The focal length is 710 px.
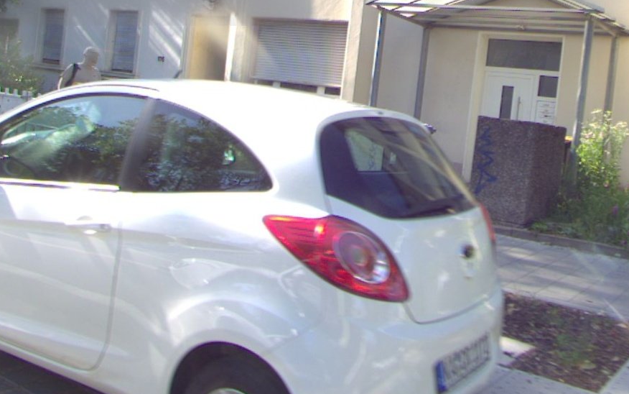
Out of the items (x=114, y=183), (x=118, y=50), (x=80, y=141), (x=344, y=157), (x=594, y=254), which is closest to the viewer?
(x=344, y=157)

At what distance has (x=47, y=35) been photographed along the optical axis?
22015mm

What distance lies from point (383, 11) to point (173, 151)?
9924 mm

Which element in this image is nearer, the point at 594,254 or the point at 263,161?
the point at 263,161

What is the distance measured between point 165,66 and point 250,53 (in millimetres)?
3797

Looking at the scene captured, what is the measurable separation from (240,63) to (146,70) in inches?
172

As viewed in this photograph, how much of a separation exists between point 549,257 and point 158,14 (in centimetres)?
1406

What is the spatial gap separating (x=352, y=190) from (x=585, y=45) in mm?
10996

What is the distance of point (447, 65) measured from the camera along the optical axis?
13769mm

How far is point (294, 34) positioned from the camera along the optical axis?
15402mm

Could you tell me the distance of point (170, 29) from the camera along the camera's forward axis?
18.7 meters

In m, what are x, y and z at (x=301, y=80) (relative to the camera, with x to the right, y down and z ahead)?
(-0.27, -2.42, 15.30)

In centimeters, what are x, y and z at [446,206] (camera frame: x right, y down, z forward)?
(53, 4, 281)

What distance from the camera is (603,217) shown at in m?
8.28

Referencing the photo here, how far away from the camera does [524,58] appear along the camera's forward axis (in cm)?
1317

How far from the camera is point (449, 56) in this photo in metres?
13.8

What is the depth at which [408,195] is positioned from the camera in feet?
10.7

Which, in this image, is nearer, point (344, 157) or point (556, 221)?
point (344, 157)

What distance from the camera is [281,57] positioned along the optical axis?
1561 cm

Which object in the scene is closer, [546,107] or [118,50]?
[546,107]

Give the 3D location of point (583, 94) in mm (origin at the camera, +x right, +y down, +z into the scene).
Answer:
(4037, -1469, 10220)

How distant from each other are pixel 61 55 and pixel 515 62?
1399cm

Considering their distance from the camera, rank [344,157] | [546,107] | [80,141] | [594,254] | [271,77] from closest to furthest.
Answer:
[344,157] → [80,141] → [594,254] → [546,107] → [271,77]
